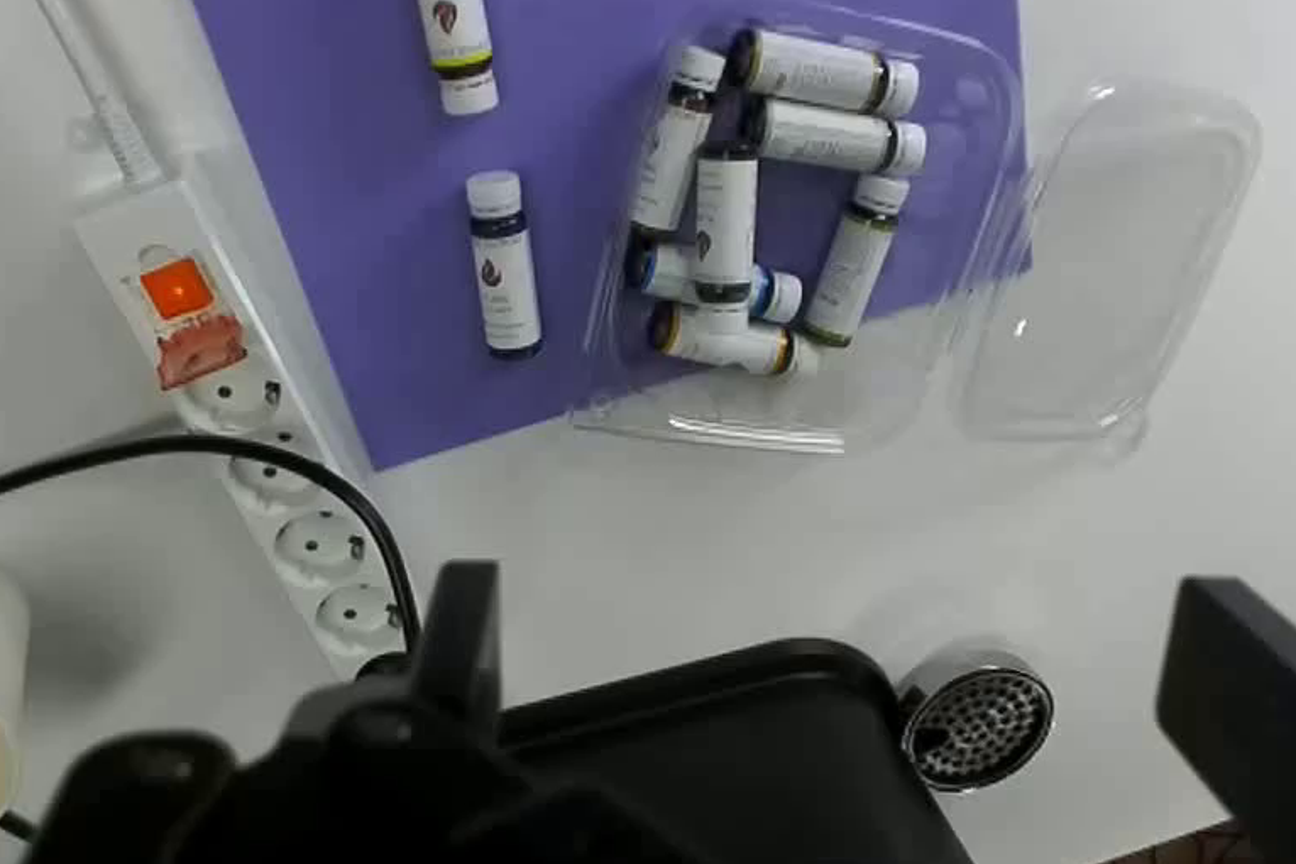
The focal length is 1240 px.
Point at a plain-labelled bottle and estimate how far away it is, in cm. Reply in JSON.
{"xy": [506, 264], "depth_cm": 51.7}
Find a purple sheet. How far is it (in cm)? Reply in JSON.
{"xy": [330, 75], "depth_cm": 48.8}
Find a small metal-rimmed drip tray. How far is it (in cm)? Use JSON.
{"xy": [977, 721], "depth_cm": 72.5}
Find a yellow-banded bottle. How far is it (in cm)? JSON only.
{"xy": [450, 0], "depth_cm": 46.6}
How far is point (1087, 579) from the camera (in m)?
0.714
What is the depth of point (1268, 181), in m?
0.607
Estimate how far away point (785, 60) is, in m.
0.497
